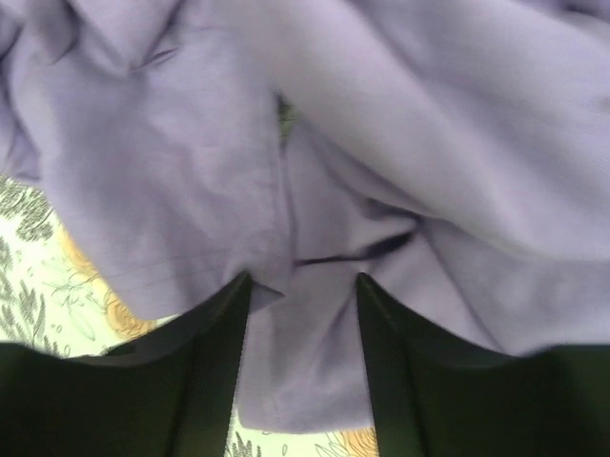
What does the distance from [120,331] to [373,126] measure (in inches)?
6.74

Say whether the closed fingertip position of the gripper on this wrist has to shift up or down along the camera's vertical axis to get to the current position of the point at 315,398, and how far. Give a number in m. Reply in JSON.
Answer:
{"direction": "down", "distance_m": 0.054}

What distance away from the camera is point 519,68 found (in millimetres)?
87

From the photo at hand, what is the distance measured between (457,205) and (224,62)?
0.334ft

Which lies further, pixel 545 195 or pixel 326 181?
pixel 326 181

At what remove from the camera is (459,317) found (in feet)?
0.451

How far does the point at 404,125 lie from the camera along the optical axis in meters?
0.096

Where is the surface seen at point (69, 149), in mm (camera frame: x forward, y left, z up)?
(140, 89, 32)

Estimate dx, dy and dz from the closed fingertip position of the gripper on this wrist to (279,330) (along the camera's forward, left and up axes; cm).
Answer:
(1.0, 1.0, -2.3)

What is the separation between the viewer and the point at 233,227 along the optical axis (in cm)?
15.2

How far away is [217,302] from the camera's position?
0.110 metres

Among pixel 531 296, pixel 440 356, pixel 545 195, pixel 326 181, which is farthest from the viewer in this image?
pixel 326 181

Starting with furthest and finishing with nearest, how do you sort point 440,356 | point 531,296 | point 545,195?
point 531,296 > point 545,195 > point 440,356

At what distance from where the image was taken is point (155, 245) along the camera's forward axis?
147 millimetres

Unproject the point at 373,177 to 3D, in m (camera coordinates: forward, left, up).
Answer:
(0.124, -0.022, 0.018)

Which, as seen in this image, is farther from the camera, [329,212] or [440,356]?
[329,212]

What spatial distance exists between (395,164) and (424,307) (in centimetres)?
6.2

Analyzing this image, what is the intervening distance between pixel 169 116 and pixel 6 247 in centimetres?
12.8

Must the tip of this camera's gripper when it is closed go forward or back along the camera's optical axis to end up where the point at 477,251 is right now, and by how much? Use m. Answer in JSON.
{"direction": "back", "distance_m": 0.029}

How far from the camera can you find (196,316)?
98mm

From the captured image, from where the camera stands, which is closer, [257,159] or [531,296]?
[531,296]

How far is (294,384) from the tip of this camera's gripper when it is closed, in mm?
48

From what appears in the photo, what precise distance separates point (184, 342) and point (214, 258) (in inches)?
3.01

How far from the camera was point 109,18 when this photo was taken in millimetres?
133

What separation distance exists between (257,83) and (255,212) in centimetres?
4.9

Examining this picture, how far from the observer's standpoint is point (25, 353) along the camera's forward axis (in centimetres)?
3.6

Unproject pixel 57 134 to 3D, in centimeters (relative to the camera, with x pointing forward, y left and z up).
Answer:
(14.0, 9.4, 3.7)
